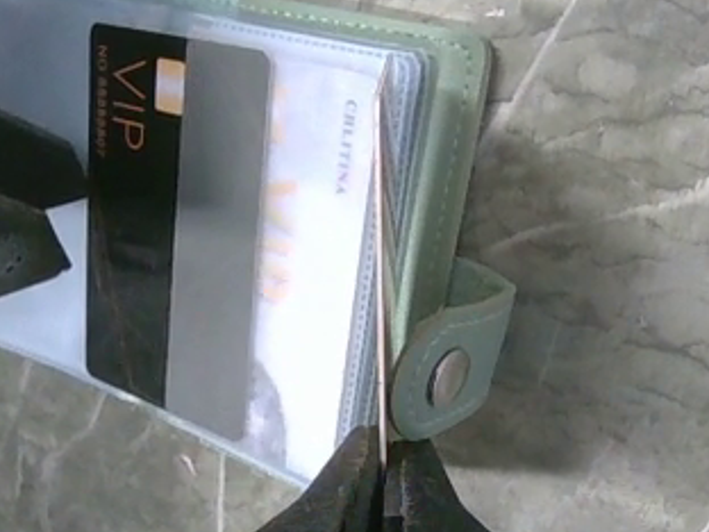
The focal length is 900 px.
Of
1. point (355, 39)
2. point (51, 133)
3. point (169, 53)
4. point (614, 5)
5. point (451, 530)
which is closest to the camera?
point (451, 530)

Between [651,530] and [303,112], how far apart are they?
0.103m

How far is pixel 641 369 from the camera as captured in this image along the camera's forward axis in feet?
0.509

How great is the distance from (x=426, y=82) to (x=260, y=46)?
3.8 cm

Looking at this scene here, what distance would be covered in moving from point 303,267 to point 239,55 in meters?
0.044

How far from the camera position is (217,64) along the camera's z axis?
188 millimetres

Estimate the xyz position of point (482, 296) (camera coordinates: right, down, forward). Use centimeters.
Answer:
(2.4, 0.6, 16.4)

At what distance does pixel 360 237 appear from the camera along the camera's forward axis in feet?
0.573

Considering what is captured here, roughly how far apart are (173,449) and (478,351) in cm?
10.5

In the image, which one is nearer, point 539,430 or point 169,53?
point 539,430

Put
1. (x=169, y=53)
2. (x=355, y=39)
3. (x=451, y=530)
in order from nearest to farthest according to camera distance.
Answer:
(x=451, y=530) < (x=355, y=39) < (x=169, y=53)

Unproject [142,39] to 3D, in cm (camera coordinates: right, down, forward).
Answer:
(-4.5, -4.8, 20.0)

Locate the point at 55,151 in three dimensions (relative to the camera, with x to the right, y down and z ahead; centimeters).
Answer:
(-6.8, -2.6, 21.4)

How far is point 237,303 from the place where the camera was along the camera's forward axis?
0.196 m

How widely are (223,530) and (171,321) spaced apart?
0.190 ft

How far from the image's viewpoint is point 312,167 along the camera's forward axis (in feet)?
0.586

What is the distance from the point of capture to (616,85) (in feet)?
0.498

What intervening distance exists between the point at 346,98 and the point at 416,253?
0.032 metres

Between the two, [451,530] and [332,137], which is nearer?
[451,530]

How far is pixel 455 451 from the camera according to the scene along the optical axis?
18.1cm

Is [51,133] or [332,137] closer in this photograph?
[332,137]

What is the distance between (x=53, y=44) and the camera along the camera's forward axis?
21.9 cm

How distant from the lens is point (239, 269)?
194mm
